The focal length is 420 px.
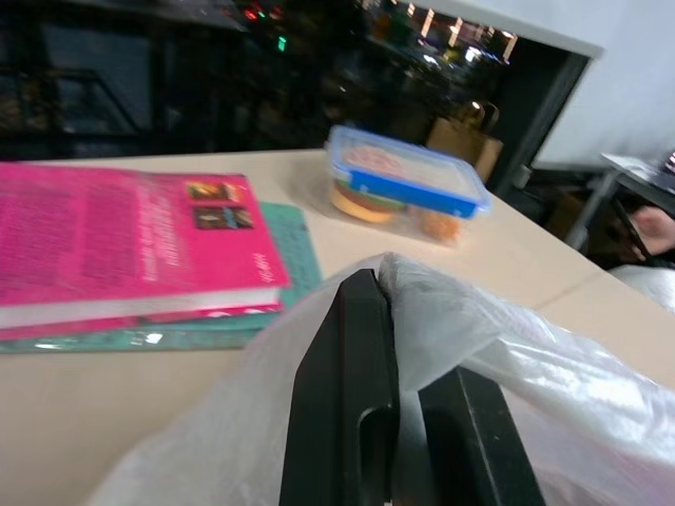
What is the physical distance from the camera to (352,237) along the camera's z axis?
0.472 m

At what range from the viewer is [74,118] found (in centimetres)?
92.9

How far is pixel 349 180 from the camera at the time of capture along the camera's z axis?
0.453m

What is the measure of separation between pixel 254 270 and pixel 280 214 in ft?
0.440

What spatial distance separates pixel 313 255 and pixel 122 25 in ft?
2.623

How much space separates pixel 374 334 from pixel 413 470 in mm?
21

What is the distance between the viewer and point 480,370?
6.7cm

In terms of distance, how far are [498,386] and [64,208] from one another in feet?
1.068

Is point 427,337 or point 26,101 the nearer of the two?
point 427,337

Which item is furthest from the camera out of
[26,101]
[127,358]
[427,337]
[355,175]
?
[26,101]

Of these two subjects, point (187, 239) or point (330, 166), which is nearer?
point (187, 239)

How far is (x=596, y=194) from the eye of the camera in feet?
3.961

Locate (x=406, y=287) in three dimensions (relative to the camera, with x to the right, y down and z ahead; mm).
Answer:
(14, 6, 83)

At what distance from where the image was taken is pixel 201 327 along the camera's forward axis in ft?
0.945

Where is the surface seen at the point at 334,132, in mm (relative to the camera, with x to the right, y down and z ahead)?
(0, -156, 527)

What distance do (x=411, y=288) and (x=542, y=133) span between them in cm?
133.1

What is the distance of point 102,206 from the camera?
0.313 m

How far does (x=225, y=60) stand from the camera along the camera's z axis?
0.963m

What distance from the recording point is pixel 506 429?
59 millimetres

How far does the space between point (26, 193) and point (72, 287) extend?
0.349 feet

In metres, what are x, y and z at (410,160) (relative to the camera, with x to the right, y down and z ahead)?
(0.093, -0.116, 0.510)

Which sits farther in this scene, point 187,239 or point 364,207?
point 364,207

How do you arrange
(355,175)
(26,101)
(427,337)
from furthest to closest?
1. (26,101)
2. (355,175)
3. (427,337)
